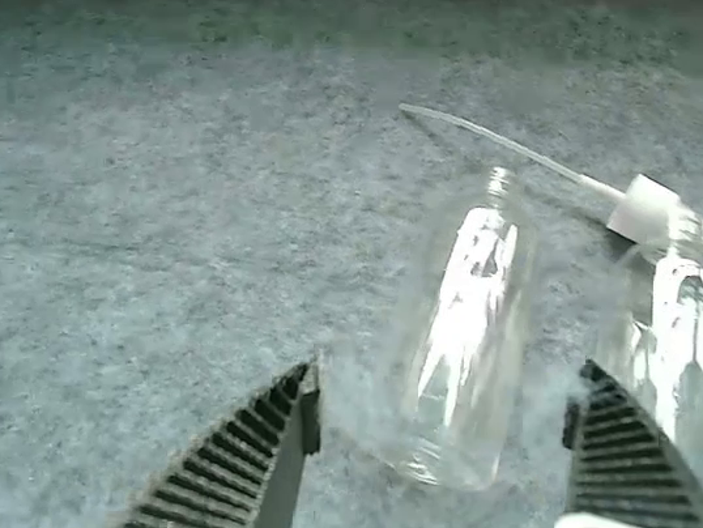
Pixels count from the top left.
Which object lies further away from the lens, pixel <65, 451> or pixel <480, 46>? Pixel <480, 46>
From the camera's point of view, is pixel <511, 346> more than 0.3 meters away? No
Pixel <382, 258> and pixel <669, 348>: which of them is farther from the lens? Pixel <382, 258>
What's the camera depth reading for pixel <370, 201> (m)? Approx. 0.247 meters
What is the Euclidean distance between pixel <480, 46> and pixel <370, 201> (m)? Approx. 0.113 meters
